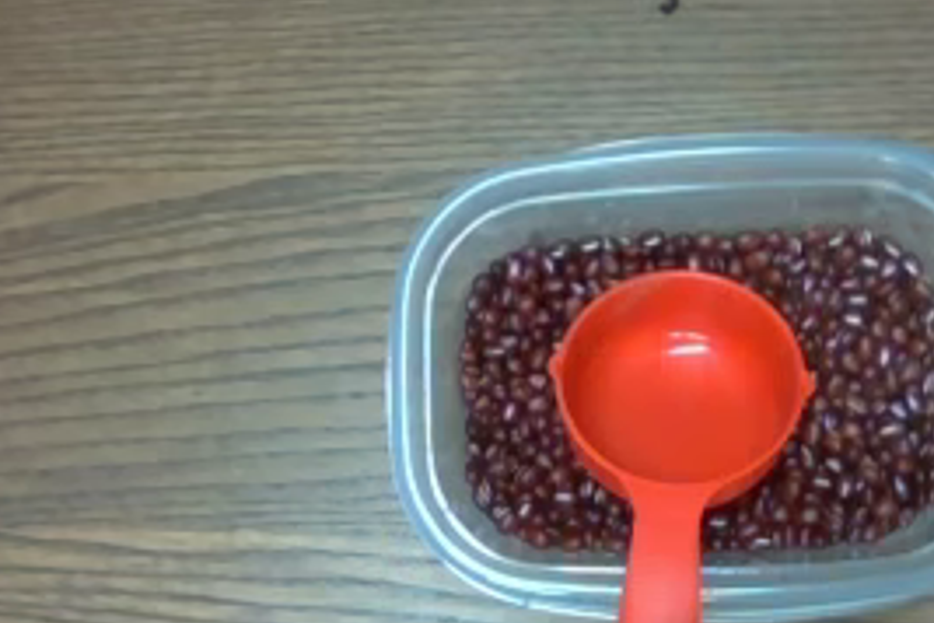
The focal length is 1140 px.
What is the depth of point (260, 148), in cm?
38.5
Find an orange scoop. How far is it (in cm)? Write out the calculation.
Position in the image: (683, 379)
Edges: (563, 414), (743, 493)
Span in pixels = sqrt((743 - 563)**2 + (493 - 414)**2) = 197 px
Physical span ~ 5.4 cm
Distance = focal length * physical span / span in pixels = 1140 * 5.4 / 197 = 31.2 cm
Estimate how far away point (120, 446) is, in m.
0.379
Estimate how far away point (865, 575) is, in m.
0.276
